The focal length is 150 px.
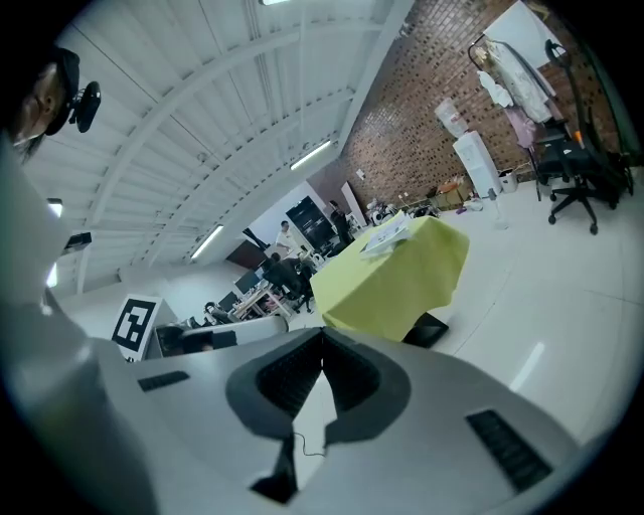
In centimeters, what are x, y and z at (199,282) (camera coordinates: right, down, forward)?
(-343.9, 74.7, 362.3)

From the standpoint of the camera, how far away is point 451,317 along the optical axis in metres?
0.812

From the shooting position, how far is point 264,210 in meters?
4.437

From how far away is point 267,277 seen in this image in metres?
2.580

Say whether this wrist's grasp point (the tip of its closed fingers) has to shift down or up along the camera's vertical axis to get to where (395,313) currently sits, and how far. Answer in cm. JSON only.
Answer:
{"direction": "down", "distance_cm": 19.2}

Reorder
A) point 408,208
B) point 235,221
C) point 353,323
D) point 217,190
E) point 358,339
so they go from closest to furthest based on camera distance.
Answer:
point 358,339
point 353,323
point 217,190
point 408,208
point 235,221

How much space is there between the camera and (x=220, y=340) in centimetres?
10.6

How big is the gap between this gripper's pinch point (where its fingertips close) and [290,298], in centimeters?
289.5

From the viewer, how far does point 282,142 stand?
9.173ft

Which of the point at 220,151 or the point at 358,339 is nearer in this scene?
the point at 358,339

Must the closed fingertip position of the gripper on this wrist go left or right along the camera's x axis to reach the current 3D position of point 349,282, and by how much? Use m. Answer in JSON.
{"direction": "right", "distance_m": 0.124}

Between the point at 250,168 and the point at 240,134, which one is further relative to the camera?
the point at 250,168

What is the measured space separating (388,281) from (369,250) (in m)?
0.155

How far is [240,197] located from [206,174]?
156.7 centimetres

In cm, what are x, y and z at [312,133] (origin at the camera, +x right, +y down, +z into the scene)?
(-21.8, -299.5, 314.0)

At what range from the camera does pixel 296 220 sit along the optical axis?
19.779 feet

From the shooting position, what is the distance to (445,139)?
62.82 inches

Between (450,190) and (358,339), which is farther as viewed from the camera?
(450,190)

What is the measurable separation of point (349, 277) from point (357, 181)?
4867 mm

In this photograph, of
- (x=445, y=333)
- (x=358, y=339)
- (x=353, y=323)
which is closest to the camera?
(x=358, y=339)

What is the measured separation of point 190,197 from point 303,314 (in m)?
2.983

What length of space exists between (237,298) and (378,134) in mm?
5021

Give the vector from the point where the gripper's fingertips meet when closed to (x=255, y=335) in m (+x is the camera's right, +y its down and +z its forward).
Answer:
(-0.048, 0.013, 0.006)

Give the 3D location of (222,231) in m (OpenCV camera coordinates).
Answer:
(-2.951, -0.719, 4.092)

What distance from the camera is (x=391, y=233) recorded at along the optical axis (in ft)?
1.860

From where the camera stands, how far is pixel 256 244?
5241 mm

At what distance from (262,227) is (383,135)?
4766 mm
